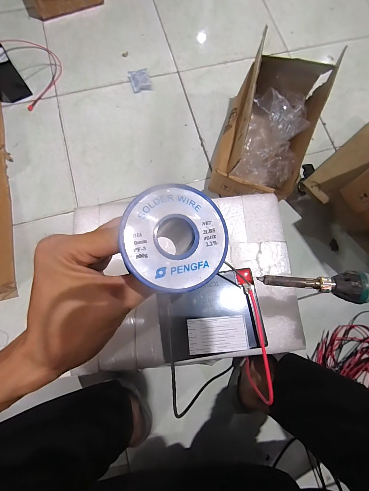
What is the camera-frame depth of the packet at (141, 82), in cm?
76.1
